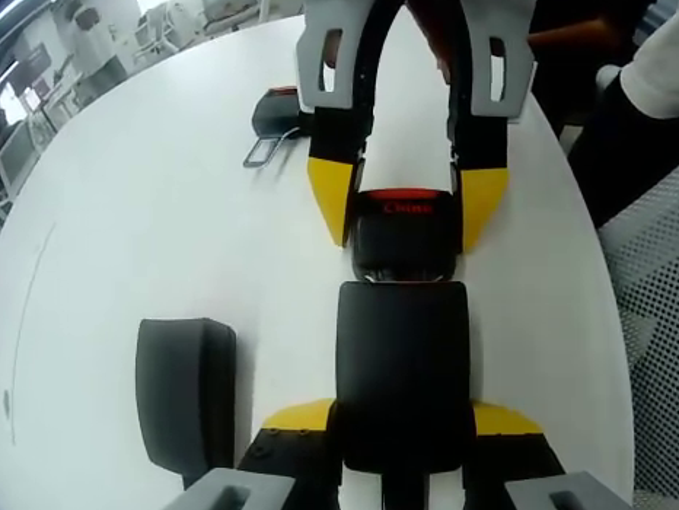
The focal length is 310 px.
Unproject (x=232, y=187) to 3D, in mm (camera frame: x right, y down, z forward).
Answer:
(-74, -45, 198)

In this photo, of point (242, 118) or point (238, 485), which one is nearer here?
point (238, 485)

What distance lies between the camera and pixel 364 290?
11.1 centimetres

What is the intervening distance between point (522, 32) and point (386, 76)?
0.583 ft

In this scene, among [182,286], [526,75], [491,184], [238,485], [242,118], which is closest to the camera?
[238,485]

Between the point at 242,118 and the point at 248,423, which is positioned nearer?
the point at 248,423

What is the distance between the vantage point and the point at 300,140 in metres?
0.210

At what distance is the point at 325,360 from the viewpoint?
0.437ft

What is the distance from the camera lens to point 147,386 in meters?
0.116

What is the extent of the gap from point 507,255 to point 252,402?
5.72 inches

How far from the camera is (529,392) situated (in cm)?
10.8

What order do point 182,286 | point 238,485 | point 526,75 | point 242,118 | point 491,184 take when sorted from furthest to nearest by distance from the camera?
point 242,118, point 182,286, point 491,184, point 526,75, point 238,485

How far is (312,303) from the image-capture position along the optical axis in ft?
0.485

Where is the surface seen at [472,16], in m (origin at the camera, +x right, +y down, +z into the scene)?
(0.046, -0.094, 0.085)

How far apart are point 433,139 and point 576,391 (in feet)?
0.576

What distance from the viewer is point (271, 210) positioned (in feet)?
0.596

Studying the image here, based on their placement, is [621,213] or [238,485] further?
[621,213]

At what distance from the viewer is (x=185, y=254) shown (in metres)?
0.177

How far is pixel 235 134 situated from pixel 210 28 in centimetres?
254.4

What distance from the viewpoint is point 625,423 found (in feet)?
0.276

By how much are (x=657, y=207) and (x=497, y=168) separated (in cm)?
10.4

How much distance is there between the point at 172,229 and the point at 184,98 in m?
0.207

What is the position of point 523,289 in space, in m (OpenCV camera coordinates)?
(0.090, 0.017, 0.132)
